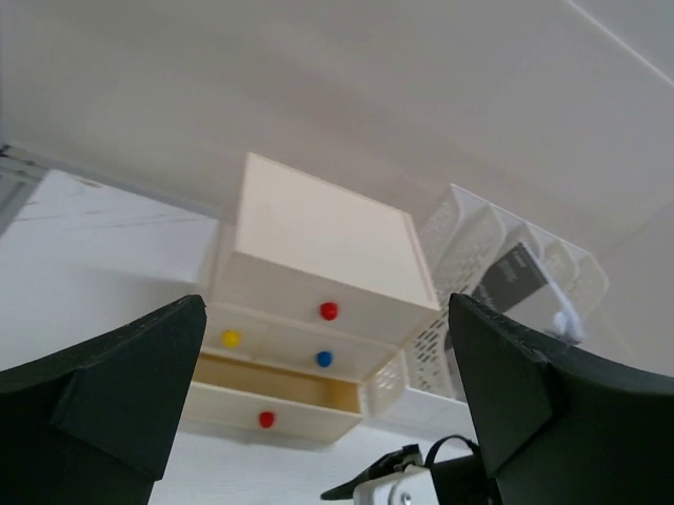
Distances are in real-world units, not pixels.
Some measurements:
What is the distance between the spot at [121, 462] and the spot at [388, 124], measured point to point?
64.8cm
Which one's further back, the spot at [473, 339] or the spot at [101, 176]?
the spot at [101, 176]
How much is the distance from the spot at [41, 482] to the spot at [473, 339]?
10.7cm
